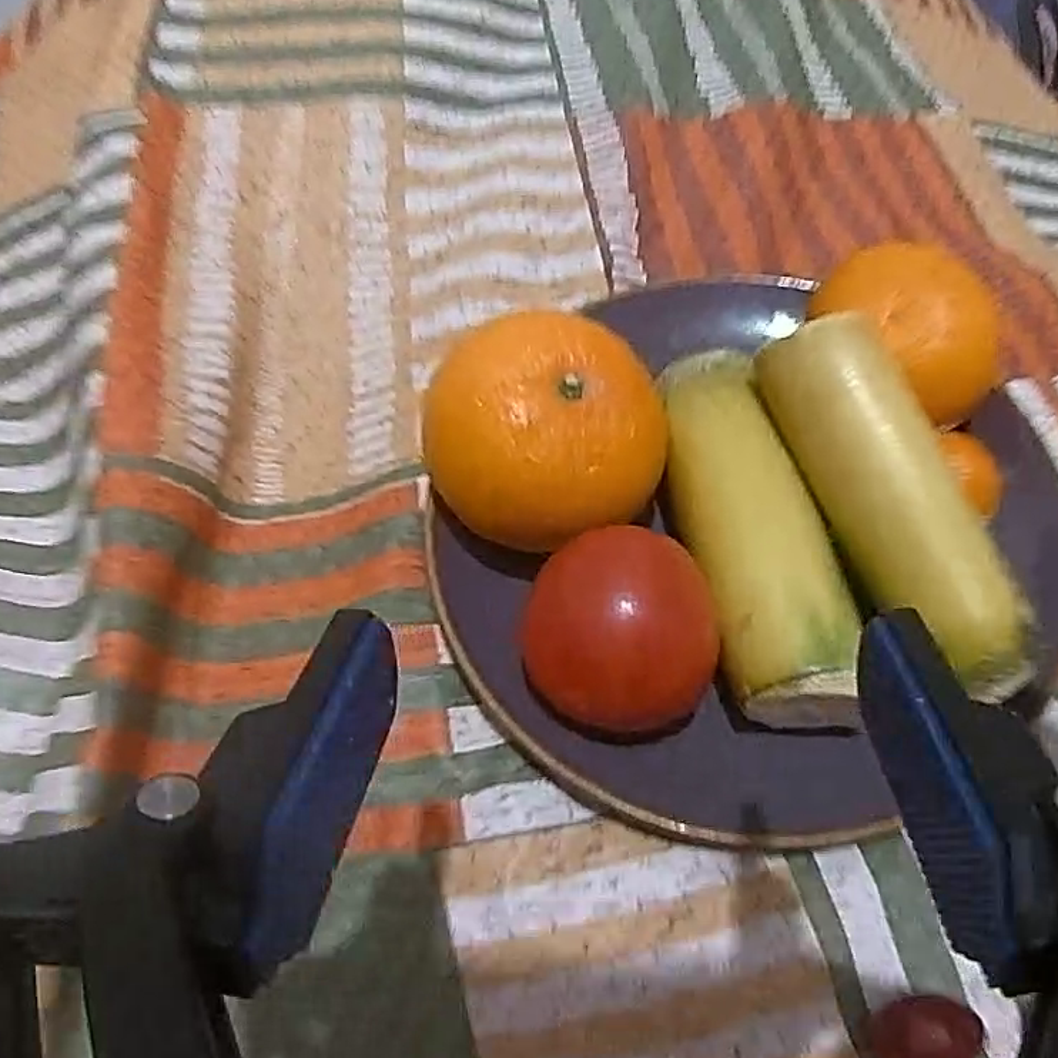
The tomato at (616,640) width, in inches? Round it.
Answer:
2in
Range to the small orange at (545,428), in inches? Round it.
Answer:
9in
Checking: how far is the tomato at (616,640) from my camera right now, in inches? Round it.
Answer:
8in
Could you estimate how far the patchwork cloth at (340,120) is from the camera, in inches? Round it.
Answer:
14in
How much distance separates the camera from the dark plate, in inches? Round it.
Answer:
8in
